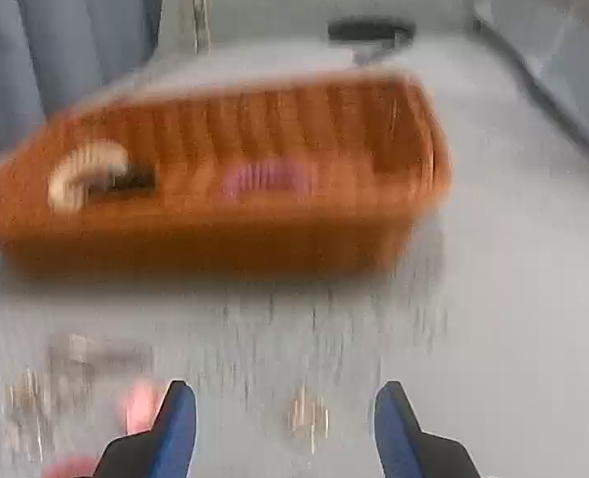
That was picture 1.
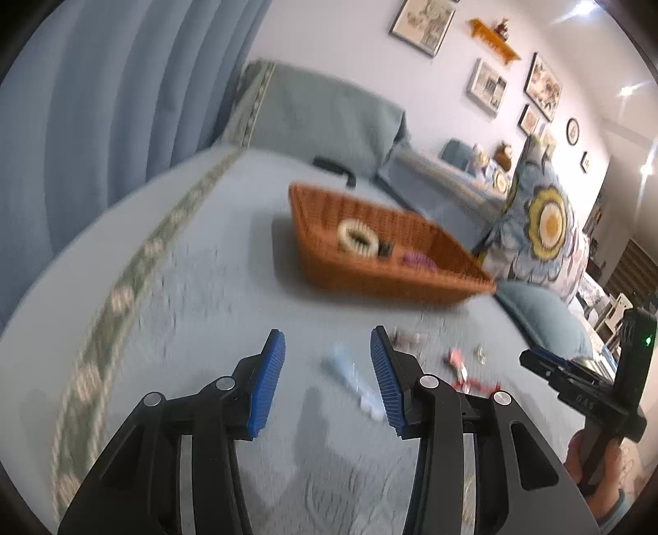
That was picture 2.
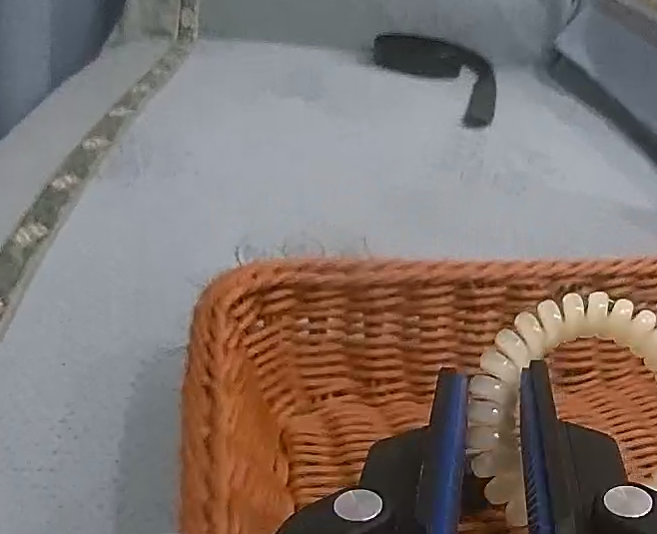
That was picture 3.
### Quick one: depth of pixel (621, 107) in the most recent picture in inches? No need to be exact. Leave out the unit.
30

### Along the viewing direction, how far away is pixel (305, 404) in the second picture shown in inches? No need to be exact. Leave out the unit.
6

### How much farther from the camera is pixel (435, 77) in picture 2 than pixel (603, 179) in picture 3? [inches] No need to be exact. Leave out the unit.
19

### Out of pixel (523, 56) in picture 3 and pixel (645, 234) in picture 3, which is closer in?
pixel (645, 234) in picture 3

